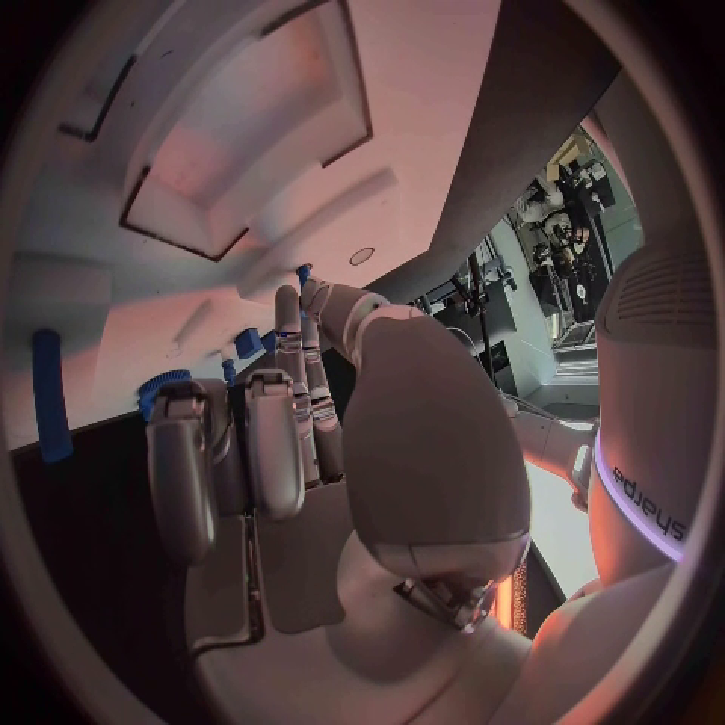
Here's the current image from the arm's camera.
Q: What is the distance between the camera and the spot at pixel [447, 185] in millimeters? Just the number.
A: 123
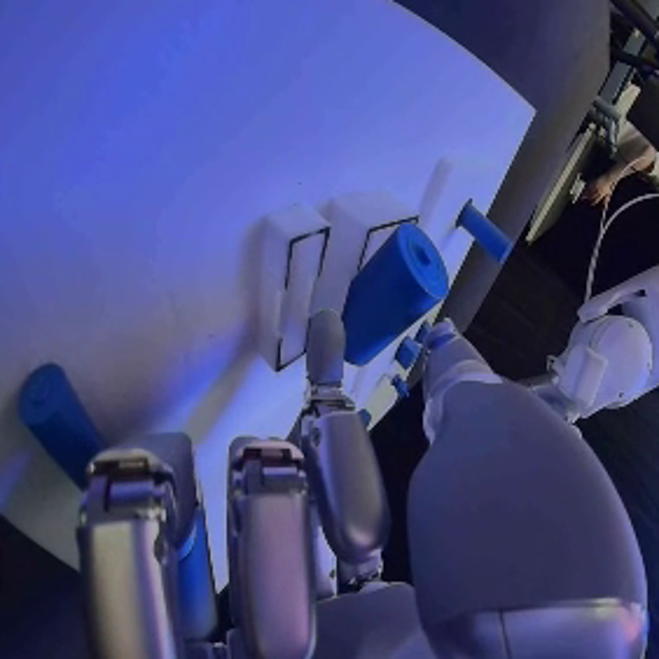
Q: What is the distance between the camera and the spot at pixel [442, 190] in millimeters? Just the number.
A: 180
